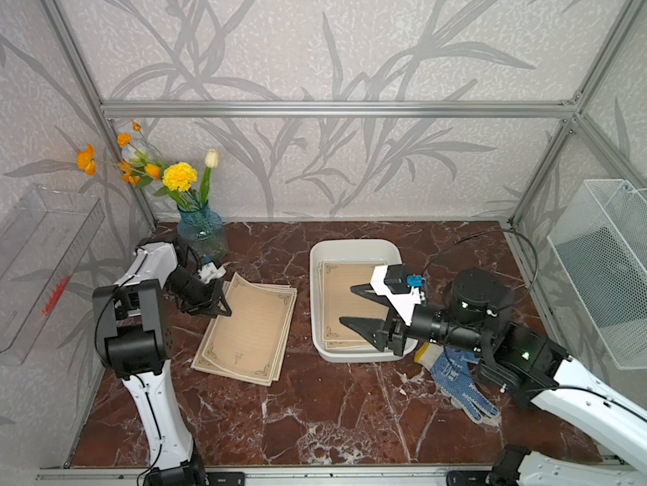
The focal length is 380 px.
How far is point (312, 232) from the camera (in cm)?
121.3
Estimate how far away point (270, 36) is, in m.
0.853
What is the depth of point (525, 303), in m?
1.034
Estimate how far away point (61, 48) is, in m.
0.827
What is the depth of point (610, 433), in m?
0.434
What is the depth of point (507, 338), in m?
0.511
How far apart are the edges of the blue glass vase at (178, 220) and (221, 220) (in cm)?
11.3
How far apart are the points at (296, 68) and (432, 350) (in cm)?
75.5
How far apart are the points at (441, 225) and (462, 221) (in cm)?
7.0
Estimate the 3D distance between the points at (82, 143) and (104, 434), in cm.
67.7
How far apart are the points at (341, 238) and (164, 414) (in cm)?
72.9
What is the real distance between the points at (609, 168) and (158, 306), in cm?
97.0
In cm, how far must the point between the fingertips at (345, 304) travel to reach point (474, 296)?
20.3
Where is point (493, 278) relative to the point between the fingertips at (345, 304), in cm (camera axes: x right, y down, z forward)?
17.8, -4.8, -12.0
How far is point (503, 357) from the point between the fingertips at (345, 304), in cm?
23.1
